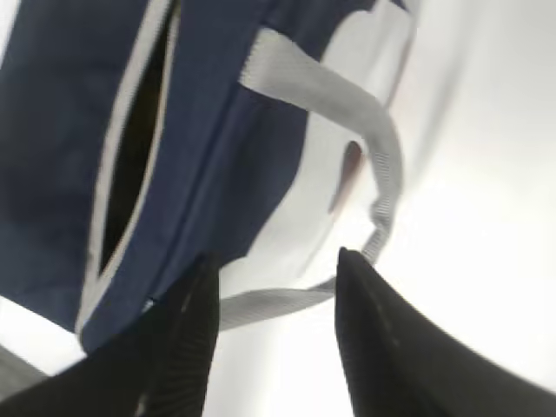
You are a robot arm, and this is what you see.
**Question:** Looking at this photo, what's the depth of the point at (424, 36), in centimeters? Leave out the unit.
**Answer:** 32.6

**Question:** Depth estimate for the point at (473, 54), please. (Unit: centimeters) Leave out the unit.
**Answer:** 31.4

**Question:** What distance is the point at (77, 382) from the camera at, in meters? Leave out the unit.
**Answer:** 0.064

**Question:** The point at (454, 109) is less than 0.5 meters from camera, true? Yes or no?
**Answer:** yes

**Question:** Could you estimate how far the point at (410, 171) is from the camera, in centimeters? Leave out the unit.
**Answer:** 33.5

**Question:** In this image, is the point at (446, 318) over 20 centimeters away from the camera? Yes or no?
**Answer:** yes

